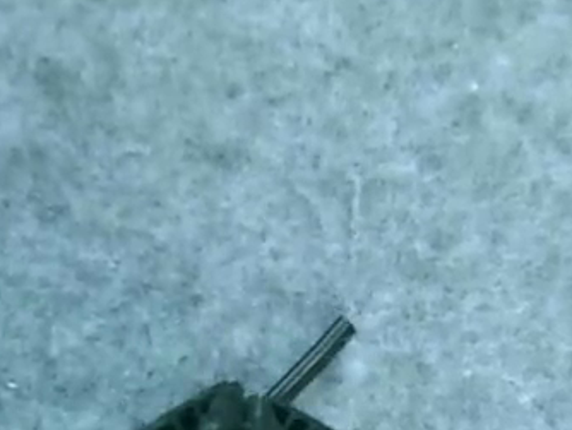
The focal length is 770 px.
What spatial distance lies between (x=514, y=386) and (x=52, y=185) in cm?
8.9

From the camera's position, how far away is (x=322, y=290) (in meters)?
0.135

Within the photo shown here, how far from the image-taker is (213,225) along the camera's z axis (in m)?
0.138

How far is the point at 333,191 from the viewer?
13.8cm

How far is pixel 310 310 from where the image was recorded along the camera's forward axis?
13.4 cm

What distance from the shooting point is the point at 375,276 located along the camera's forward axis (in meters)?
0.135

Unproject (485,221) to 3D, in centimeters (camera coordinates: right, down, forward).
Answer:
(3.5, 0.1, 13.5)

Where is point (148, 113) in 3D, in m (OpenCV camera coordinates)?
(-0.025, -0.018, 0.143)

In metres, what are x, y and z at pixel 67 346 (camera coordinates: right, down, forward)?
(-0.039, 0.023, 0.137)

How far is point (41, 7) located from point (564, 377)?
115mm

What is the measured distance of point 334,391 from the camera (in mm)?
132

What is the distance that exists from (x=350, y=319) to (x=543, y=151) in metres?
0.045

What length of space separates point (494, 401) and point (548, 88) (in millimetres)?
56

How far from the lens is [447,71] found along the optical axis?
0.140m

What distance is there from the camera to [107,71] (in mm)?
145

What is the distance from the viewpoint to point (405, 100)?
0.140m

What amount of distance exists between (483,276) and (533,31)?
4.5 centimetres

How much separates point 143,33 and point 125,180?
1.09 inches
